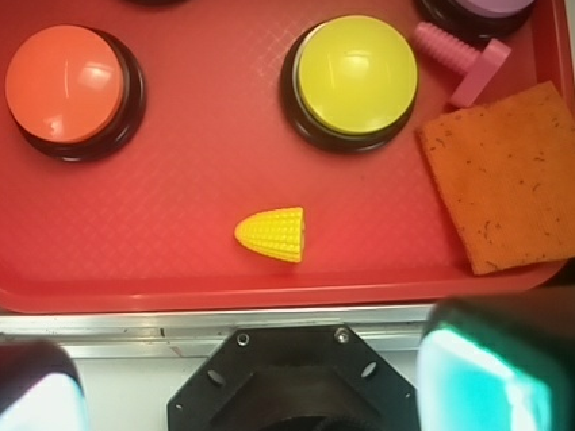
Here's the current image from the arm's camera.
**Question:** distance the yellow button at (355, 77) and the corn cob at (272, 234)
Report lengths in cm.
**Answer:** 10 cm.

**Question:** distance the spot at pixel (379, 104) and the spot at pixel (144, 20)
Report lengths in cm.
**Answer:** 16 cm.

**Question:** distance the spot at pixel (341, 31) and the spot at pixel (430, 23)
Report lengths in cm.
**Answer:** 7 cm.

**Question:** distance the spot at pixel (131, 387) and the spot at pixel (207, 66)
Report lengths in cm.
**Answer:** 21 cm.

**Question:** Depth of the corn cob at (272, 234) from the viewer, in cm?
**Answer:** 27 cm.

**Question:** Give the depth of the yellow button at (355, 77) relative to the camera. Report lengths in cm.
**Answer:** 26 cm.

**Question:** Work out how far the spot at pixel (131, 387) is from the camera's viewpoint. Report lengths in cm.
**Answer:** 28 cm.

